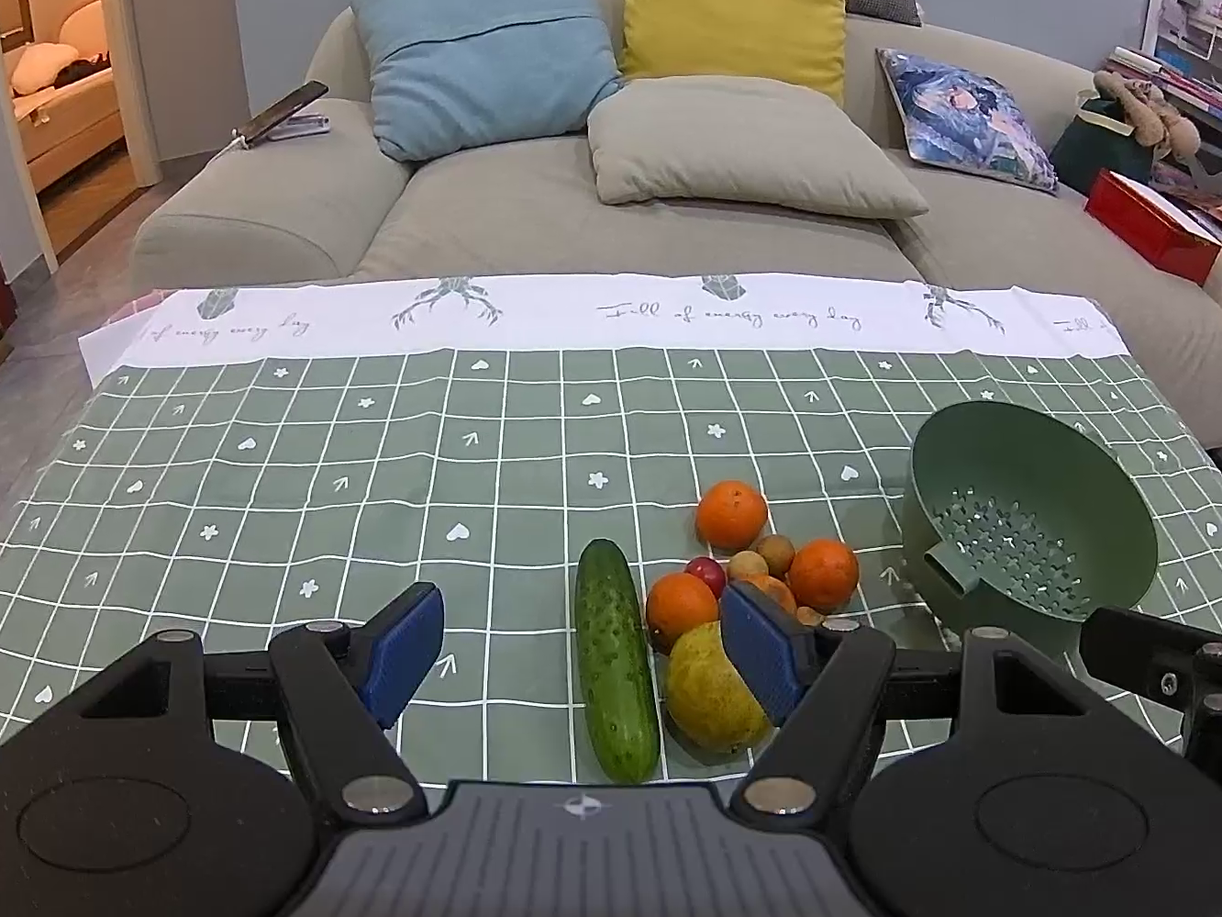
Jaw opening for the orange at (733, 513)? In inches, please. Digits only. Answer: 1.7
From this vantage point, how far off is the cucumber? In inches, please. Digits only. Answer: 12.7
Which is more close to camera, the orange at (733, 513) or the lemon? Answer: lemon
